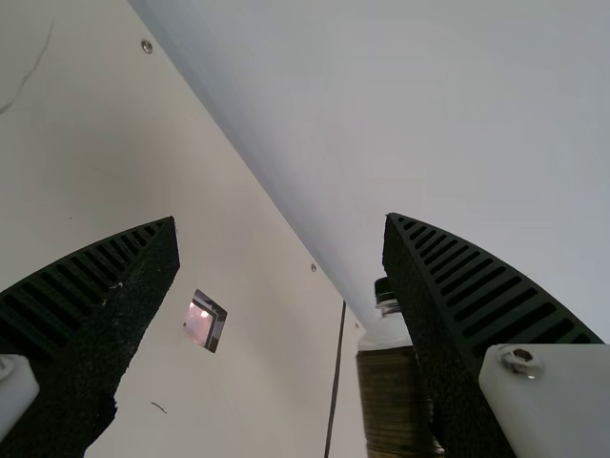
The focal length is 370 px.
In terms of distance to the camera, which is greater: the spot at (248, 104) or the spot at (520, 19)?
the spot at (248, 104)

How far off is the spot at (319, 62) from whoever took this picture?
about 44.1 cm

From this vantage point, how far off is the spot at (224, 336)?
about 46.6 cm

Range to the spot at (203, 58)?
about 45.6 cm

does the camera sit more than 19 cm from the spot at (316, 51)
yes

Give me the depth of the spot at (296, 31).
about 41.6 cm

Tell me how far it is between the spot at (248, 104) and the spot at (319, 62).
about 11.6 cm

